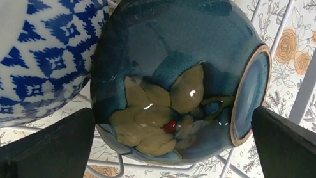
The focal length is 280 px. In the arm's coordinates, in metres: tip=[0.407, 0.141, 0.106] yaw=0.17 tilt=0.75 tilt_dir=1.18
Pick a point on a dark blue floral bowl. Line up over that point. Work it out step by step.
Dark blue floral bowl: at (176, 68)
Spot straight below the gripper: (172, 111)
Error right in the picture ≈ -0.004 m
Error up in the picture ≈ 0.027 m
Picture right, in the arm's axes = (cos(yaw), sin(yaw)) = (cos(0.17), sin(0.17)) = (0.986, 0.169)
Picture up, in the arm's axes = (-sin(yaw), cos(yaw)) = (-0.169, 0.986)
Move = error right * picture right + error up * picture up = -0.004 * (0.986, 0.169) + 0.027 * (-0.169, 0.986) = (-0.009, 0.026) m
Goal = tip + move = (0.407, 0.141) + (-0.009, 0.026) = (0.398, 0.167) m
Length of the move = sqrt((-0.009)^2 + 0.026^2) = 0.028 m
Lined up already (within 0.02 m)? 0.028 >= 0.02, so no
